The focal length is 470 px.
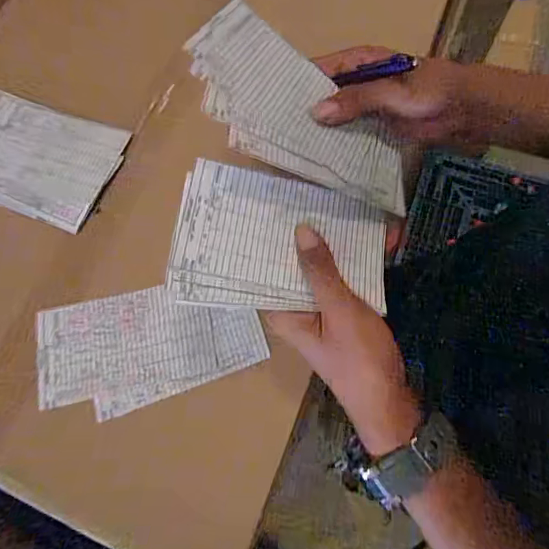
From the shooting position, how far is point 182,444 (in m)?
0.429

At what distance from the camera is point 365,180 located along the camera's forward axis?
329 mm

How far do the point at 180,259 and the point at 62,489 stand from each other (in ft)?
0.708

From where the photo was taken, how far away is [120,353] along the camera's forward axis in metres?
0.404

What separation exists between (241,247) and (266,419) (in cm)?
20.0

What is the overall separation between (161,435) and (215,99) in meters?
0.294

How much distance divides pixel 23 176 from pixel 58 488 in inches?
10.53

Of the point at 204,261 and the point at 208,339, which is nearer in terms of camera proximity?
the point at 204,261

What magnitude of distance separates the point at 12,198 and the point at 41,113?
9.1cm

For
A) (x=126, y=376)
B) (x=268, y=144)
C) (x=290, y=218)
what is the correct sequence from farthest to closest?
1. (x=126, y=376)
2. (x=290, y=218)
3. (x=268, y=144)

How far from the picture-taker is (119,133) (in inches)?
17.47

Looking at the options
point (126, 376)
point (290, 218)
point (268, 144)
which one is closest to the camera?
point (268, 144)

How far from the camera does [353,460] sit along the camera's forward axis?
32.2 cm

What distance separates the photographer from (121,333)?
408 mm

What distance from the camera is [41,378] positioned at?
1.319 feet

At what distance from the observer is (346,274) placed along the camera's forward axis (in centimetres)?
33.3

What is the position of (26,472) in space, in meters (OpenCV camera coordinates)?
(-0.188, 0.149, 0.392)

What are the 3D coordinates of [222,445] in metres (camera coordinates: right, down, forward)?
(-0.044, 0.145, 0.432)

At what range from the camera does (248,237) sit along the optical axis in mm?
319

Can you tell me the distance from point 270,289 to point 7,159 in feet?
1.020

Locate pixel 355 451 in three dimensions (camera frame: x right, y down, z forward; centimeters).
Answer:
(5.4, 11.6, 32.6)

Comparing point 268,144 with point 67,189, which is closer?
point 268,144

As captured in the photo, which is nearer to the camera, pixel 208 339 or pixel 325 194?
pixel 325 194
